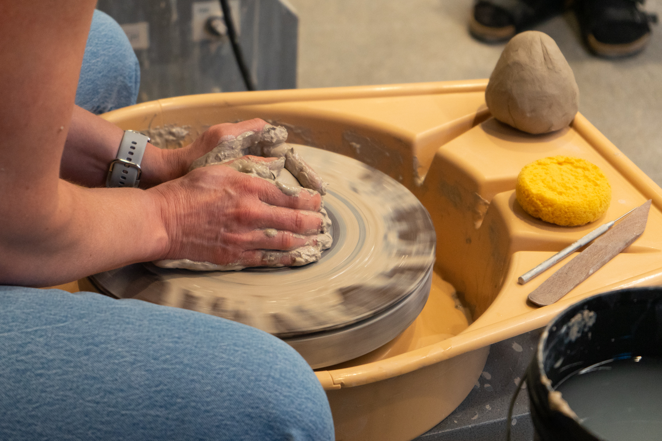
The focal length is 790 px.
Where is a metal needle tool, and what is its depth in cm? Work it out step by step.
Location: (570, 249)
Endpoints: (518, 282), (637, 207)
Size in pixels = √((637 - 518)² + (282 - 207)²) = 141 px
True size ≈ 13.2 cm
Distance = focal length · true size / size in pixels = 790 · 13.2 / 141 = 74.0 cm
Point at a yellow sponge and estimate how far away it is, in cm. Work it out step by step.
Location: (563, 190)
Endpoints: (516, 185), (611, 196)
Size in pixels = √((611 - 516)² + (196 - 185)²) = 96 px
True size ≈ 9.4 cm
Distance = focal length · true size / size in pixels = 790 · 9.4 / 96 = 77.4 cm
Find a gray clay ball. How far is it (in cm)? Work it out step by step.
Location: (533, 86)
Endpoints: (522, 33), (542, 132)
Size in pixels = √((542 - 522)² + (132 - 33)²) = 101 px
True size ≈ 11.2 cm
Distance = focal length · true size / size in pixels = 790 · 11.2 / 101 = 87.6 cm
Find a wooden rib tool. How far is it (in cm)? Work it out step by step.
Location: (592, 257)
Endpoints: (535, 303), (649, 208)
Size in pixels = √((649 - 535)² + (303 - 208)²) = 148 px
True size ≈ 13.6 cm
Distance = focal length · true size / size in pixels = 790 · 13.6 / 148 = 72.6 cm
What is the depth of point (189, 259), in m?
0.683
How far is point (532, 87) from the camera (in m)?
0.861
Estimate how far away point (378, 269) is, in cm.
72.4
